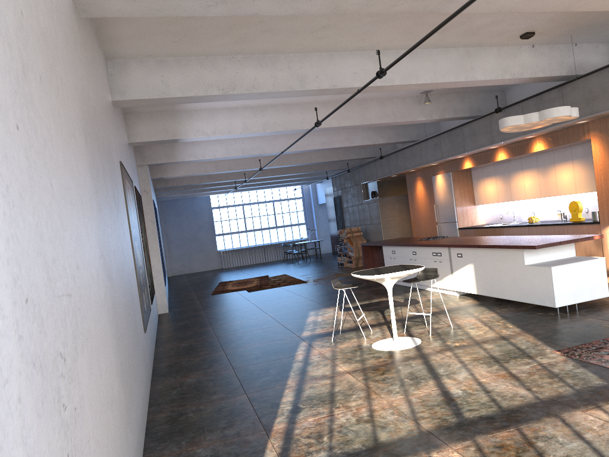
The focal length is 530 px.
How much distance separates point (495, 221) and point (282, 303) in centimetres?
560

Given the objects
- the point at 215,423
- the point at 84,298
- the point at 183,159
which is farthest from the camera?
the point at 183,159

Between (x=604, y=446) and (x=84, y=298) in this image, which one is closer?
(x=84, y=298)

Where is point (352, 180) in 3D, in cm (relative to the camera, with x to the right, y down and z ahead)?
(90, -206, 1830)

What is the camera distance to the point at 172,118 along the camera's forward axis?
9500 mm

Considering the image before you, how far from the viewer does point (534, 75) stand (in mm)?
8299

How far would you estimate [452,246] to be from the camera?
29.9ft

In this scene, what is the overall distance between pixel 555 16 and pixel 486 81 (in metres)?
1.38

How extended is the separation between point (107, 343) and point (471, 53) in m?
6.89

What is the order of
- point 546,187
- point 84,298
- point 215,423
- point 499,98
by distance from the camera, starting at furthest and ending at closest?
point 499,98 > point 546,187 > point 215,423 > point 84,298

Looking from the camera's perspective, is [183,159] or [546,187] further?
[183,159]

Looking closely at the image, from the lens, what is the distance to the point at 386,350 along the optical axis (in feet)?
21.0

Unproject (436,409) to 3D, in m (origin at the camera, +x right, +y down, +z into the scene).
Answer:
(0.90, 1.40, 4.34)

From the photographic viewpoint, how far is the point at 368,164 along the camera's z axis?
661 inches

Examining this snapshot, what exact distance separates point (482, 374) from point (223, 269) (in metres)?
20.7

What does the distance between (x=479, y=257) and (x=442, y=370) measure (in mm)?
3649

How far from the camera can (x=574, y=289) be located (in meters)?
7.11

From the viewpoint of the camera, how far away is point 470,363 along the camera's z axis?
5.46 metres

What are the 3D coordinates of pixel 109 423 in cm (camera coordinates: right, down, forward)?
(-113, 95, 274)

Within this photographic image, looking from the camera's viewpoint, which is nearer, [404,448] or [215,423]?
[404,448]

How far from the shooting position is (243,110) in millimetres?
9870

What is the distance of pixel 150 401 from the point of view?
560 centimetres

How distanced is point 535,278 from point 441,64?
340cm
